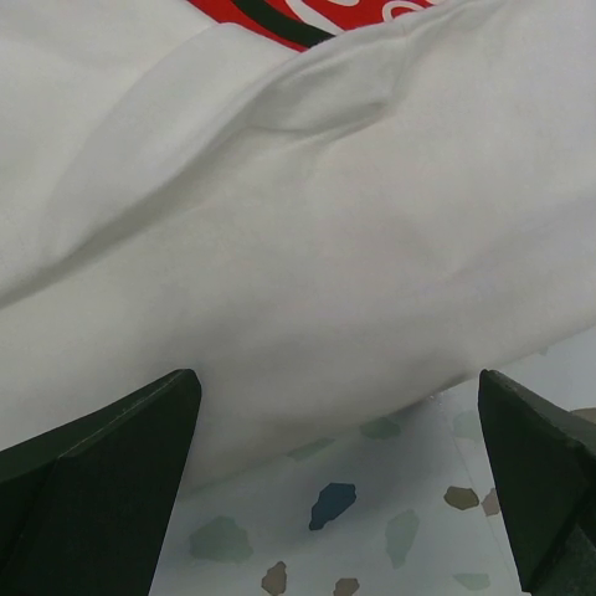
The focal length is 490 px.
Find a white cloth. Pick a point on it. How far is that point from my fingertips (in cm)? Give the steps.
Where the fingertips would meet: pixel (336, 382), depth ≈ 14.8 cm
White cloth: pixel (348, 224), depth ≈ 16.4 cm
Forward = object depth - fingertip depth = 16.4 - 14.8 = 1.6 cm
Right of the fingertips ≈ 0.3 cm
Down from the fingertips ≈ -5.1 cm
Straight-line distance = √(forward² + right² + down²) = √(1.6² + 0.3² + (-5.1)²) = 5.4 cm
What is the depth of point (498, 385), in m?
0.130
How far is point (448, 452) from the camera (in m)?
0.173
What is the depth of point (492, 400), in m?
0.135
